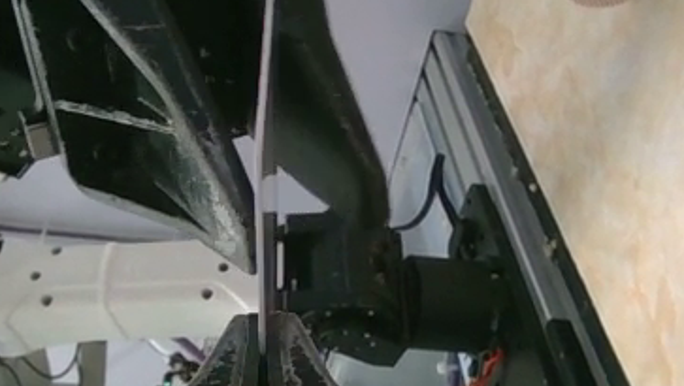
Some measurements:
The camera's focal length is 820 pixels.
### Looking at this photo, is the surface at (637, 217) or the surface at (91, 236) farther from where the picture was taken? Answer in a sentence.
The farther one is the surface at (91, 236).

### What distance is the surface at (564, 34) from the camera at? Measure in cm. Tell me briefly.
Close to 51.0 centimetres.

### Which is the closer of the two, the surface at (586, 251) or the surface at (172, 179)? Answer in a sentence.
The closer one is the surface at (172, 179).

